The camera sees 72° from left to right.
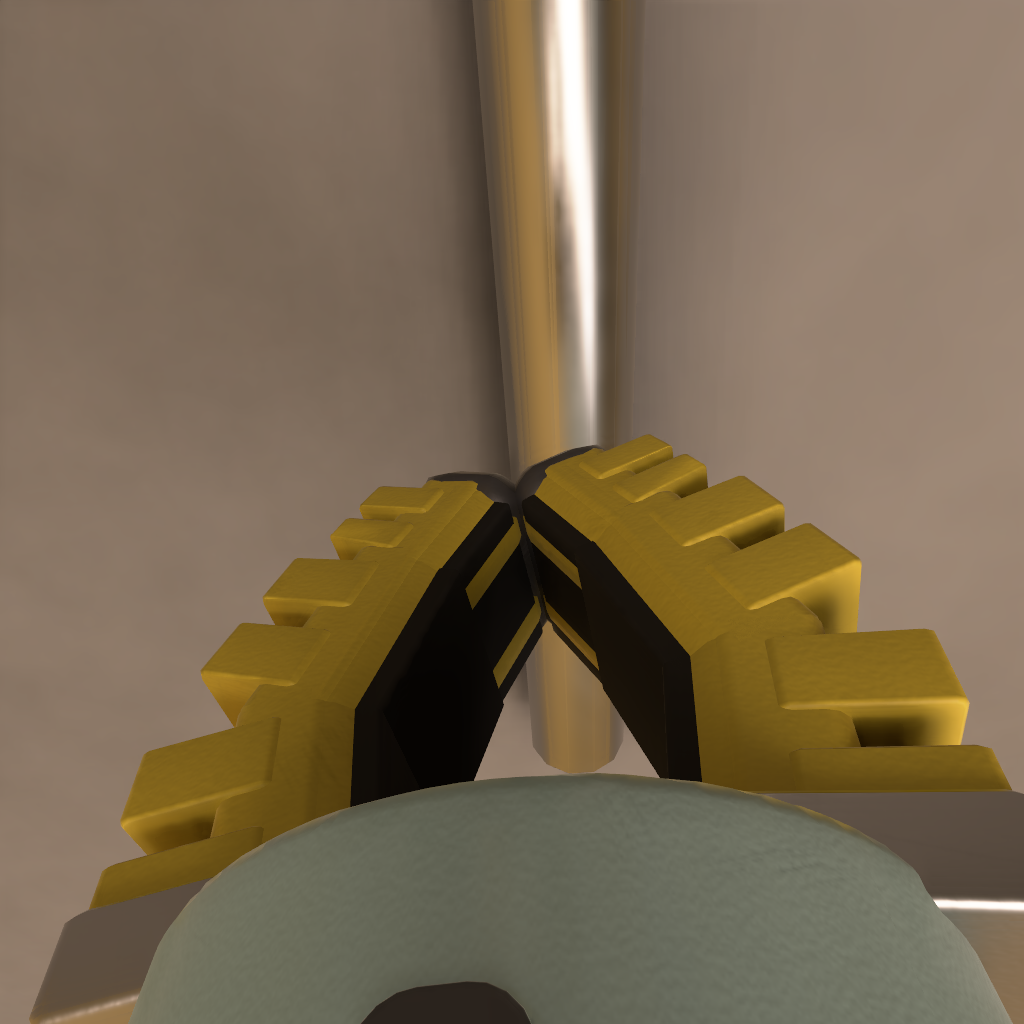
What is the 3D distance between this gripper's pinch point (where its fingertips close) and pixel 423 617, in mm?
31

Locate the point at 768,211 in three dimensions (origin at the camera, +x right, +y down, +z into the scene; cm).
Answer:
(6.7, -7.9, 18.5)

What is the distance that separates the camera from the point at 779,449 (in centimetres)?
22.5

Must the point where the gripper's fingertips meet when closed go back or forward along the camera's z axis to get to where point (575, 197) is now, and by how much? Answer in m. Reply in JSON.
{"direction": "forward", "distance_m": 0.033}

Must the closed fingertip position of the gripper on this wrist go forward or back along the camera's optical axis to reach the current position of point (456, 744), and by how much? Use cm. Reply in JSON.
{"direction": "back", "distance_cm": 2.0}

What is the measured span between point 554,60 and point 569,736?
0.661 ft

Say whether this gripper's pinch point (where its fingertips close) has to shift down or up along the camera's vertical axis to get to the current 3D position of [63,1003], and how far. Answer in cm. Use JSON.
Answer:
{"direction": "down", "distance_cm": 2.9}

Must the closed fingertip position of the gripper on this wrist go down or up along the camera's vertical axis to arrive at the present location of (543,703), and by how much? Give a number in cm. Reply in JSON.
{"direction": "down", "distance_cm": 5.7}

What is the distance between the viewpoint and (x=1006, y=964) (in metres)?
0.051

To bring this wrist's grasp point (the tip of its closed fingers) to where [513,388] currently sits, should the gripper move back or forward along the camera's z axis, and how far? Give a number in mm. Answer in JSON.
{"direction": "forward", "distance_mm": 66}

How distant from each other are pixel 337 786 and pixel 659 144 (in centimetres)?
16.8

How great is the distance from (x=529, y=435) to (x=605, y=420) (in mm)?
20

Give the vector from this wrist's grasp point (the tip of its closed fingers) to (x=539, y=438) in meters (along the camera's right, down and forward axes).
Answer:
(0.004, -0.029, 0.067)

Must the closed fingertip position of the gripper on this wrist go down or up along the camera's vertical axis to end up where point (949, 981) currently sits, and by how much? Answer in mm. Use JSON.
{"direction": "down", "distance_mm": 18}

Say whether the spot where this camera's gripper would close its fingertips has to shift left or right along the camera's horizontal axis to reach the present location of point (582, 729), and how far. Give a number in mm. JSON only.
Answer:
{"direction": "right", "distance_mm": 21}

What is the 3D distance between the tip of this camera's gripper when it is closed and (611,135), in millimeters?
94

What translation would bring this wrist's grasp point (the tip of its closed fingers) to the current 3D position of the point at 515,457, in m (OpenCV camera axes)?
(-0.002, -0.025, 0.079)

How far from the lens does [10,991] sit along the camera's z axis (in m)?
0.426

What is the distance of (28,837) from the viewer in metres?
0.337

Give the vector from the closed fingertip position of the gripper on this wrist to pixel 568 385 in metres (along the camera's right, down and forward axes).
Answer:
(0.011, -0.041, 0.057)
